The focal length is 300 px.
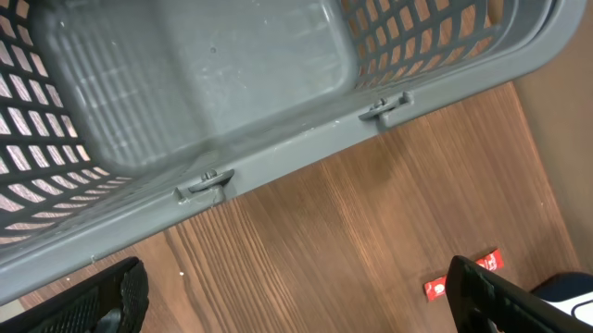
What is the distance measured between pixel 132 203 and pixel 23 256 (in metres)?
0.049

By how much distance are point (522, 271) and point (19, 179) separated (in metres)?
0.709

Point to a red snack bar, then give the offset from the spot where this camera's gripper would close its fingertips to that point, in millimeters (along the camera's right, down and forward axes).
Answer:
[435, 284], offset (227, 157, 389)

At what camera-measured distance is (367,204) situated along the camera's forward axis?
462 mm

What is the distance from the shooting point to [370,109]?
164 mm

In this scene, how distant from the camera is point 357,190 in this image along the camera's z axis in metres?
0.458

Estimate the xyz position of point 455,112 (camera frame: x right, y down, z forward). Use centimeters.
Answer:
(26.1, -9.0, 49.2)

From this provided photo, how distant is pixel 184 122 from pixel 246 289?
0.807 feet

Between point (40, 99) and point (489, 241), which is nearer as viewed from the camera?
point (40, 99)

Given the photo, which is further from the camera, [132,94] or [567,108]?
[567,108]

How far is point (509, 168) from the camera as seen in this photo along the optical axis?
0.519m

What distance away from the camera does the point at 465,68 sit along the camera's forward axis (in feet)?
0.565

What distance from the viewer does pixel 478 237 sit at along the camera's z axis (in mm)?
509

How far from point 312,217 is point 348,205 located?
0.193 feet

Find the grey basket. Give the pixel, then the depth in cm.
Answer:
(277,158), 15.9 cm

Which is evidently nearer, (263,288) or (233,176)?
(233,176)

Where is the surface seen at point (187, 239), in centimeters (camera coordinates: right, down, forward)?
(-14.8, 9.7, 40.5)

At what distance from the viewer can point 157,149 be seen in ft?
1.234

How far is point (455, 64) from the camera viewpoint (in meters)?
0.189
